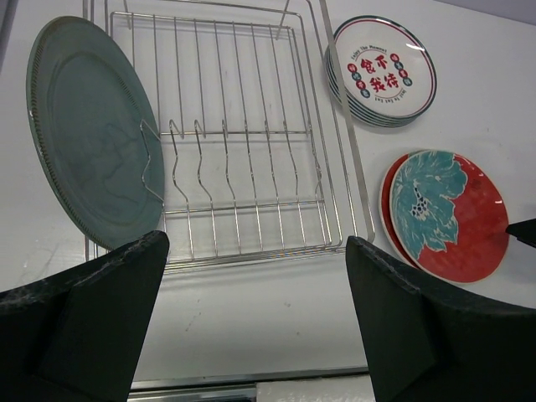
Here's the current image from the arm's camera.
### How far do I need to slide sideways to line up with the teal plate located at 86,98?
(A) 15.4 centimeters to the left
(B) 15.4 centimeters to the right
A

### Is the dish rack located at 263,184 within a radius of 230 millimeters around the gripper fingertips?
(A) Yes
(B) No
B

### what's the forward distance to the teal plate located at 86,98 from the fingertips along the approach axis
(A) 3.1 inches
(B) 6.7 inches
B

